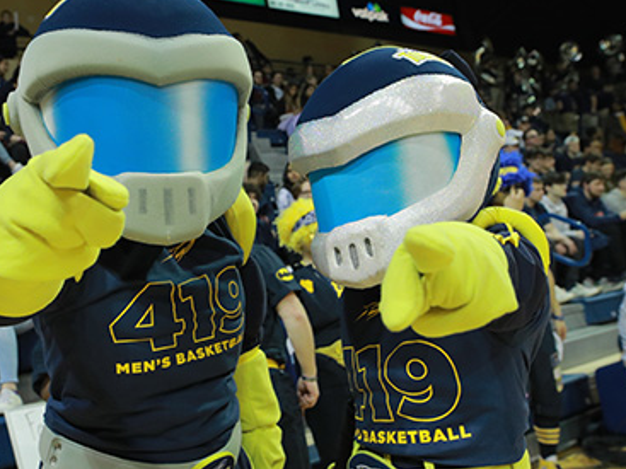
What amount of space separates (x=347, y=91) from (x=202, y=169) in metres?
0.39

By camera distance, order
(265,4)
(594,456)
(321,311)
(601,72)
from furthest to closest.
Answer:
1. (601,72)
2. (265,4)
3. (594,456)
4. (321,311)

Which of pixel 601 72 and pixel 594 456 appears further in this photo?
pixel 601 72

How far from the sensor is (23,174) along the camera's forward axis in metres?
0.78

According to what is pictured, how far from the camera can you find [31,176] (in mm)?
769

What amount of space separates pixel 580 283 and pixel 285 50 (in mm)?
7851

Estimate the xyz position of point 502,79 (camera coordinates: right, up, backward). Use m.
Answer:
(3.39, 2.80, -11.96)

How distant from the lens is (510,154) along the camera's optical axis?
11.3 ft

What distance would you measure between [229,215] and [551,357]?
8.78 ft

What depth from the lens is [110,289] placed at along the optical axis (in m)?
1.19

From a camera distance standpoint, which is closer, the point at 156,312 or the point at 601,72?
the point at 156,312

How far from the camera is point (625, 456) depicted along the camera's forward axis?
13.7 ft

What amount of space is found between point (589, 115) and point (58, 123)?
1226cm

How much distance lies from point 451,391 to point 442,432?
83 millimetres

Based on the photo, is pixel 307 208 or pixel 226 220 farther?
pixel 307 208

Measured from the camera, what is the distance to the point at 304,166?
145 cm

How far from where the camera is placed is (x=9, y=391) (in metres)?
3.05

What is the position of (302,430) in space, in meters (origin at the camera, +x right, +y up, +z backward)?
(-0.05, -0.82, -2.74)

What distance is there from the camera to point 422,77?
1354 mm

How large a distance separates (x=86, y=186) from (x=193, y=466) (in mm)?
708

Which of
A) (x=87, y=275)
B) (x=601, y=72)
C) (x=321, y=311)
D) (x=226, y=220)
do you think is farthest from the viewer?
(x=601, y=72)

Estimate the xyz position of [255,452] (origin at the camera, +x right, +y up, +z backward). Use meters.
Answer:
(-0.14, -0.51, -1.53)

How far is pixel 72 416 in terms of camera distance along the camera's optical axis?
1.22m
